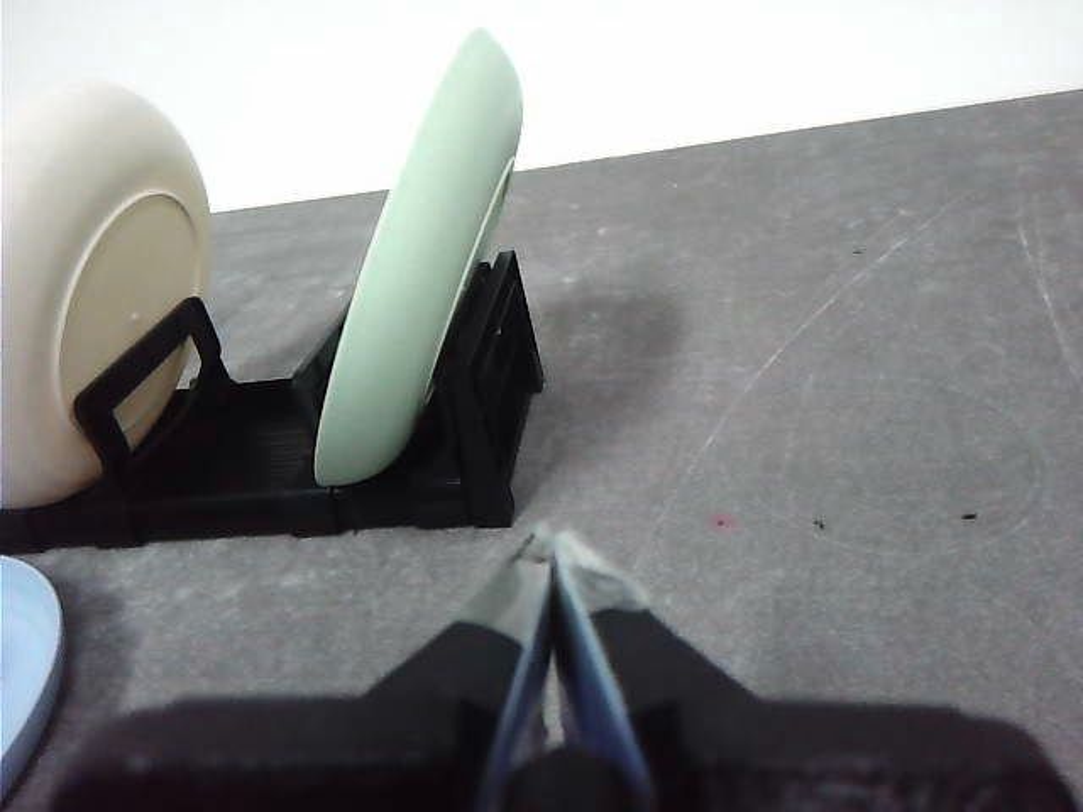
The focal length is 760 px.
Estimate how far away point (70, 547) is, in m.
0.370
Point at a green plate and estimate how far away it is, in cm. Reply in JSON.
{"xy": [425, 273], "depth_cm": 24.3}
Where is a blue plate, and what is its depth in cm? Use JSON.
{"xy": [21, 669], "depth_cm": 29.3}
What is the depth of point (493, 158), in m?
0.267
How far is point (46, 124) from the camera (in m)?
0.284
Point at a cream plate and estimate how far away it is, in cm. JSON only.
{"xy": [93, 279], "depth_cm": 31.4}
